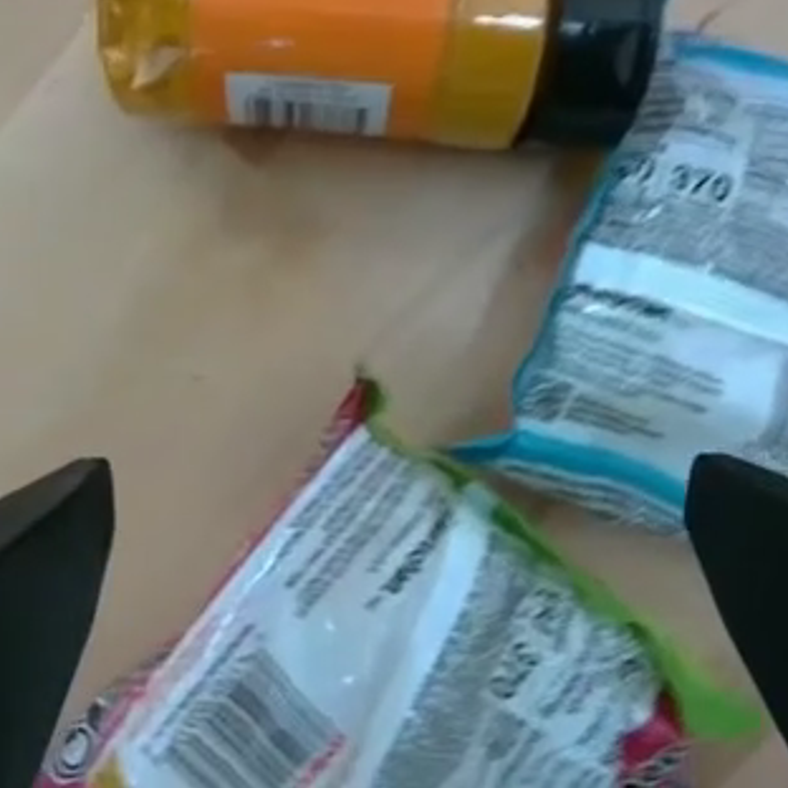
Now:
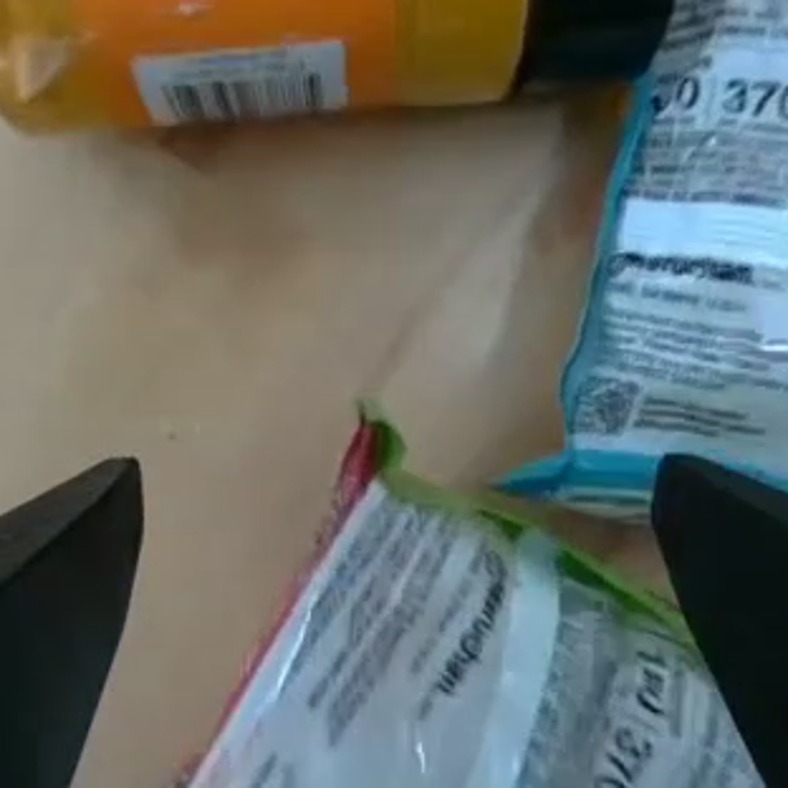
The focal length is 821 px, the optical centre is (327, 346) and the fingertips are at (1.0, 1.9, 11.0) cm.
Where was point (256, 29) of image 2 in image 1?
[326, 66]
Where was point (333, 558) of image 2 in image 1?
[321, 478]
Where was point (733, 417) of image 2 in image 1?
[639, 421]
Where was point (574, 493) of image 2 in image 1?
[510, 464]
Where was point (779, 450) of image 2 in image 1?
[671, 452]
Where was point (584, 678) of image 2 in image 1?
[496, 598]
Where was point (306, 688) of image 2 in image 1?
[286, 573]
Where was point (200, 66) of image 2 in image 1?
[278, 87]
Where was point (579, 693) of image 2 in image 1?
[491, 609]
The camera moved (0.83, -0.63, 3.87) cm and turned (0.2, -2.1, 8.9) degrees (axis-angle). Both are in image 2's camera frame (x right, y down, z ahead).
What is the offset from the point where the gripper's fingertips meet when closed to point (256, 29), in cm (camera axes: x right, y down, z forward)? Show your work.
Same point in image 1: (326, 66)
Lens distortion: small
Corrected for the turn = (326, 66) rotated by (-0.2, 2.1, -8.9) degrees = (313, 70)
Disparity in x = 313 - 256 = 57 px
Pixels from centre = 313 - 327 = -14 px
Depth = (focal length * move right - pixels from centre * move ahead) / disparity = (821 * 0.83 - (-14) * 3.87) / 57 = (681.43 - (-54.18)) / 57 = 735.61 / 57 = 12.9 cm
Right of the camera = (x - centre x) * depth / focal length = (256 - 327) * 12.9 / 821 = -1.1 cm
Down from the camera = (y - centre y) * depth / focal length = (29 - 346) * 12.9 / 821 = -5.0 cm
From the fingertips = (right, down, depth) - fingertips = (-1.1, -5.0, 12.9) - (1.0, 1.9, 11.0) = (-2.1, -6.9, 1.9) cm
Between the fingers? no
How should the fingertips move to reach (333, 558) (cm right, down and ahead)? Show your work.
Same point in image 1: (321, 478)
Lens distortion: small
Corrected for the turn = (321, 478) rotated by (-0.2, 2.1, -8.9) degrees = (372, 478)
Disparity in y = 478 - 558 = -80 px
Pixels from centre = 478 - 346 = 132 px
Depth = (focal length * move down - pixels from centre * move ahead) / disparity = (821 * (-0.63) - 132 * 3.87) / (-80) = (-517.23 - 510.84) / (-80) = -1028.07 / (-80) = 12.9 cm
Right of the camera = (x - centre x) * depth / focal length = (333 - 327) * 12.9 / 821 = 0.1 cm
Down from the camera = (y - centre y) * depth / focal length = (558 - 346) * 12.9 / 821 = 3.3 cm
From the fingertips = (right, down, depth) - fingertips = (0.1, 3.3, 12.9) - (1.0, 1.9, 11.0) = (-0.9, 1.4, 1.9) cm
Between the fingers? no
